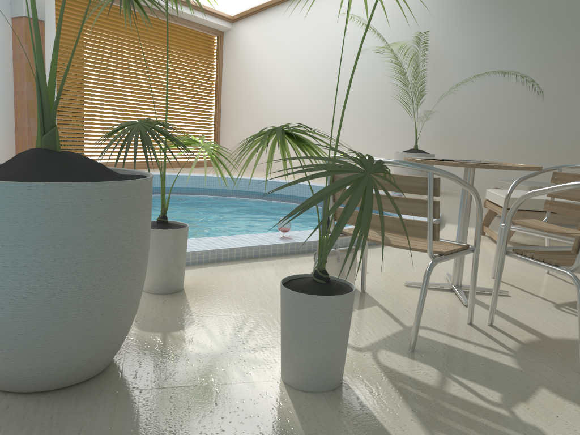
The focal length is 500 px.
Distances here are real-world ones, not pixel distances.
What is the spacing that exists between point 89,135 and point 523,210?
737 centimetres

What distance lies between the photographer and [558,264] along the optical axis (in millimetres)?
1990

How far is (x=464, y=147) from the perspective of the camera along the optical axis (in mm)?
8852

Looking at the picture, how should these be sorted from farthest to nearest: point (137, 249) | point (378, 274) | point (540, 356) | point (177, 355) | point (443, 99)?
point (443, 99) → point (378, 274) → point (540, 356) → point (177, 355) → point (137, 249)

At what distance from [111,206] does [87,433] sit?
0.61 metres

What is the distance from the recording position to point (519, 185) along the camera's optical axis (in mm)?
5450

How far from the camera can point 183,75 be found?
1061 centimetres

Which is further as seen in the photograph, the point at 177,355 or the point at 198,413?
the point at 177,355

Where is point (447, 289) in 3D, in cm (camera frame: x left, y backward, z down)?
(-88, -282, 41)

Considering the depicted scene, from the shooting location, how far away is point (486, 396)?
1634 millimetres

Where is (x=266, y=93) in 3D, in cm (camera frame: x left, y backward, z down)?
(51, -1080, -267)

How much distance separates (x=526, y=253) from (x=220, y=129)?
999 centimetres

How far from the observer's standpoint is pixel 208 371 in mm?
1693

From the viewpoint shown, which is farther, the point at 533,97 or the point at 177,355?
the point at 533,97

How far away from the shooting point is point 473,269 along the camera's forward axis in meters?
2.24

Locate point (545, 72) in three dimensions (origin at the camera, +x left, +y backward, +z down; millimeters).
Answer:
(-4112, -8094, -2341)

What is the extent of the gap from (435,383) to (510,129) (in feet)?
25.4

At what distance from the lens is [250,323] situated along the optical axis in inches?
84.6

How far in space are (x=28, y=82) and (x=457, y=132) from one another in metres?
6.88

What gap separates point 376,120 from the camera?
961 cm

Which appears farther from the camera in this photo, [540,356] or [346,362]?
[540,356]

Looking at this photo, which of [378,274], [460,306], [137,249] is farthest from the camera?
[378,274]

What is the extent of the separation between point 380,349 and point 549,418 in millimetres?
622
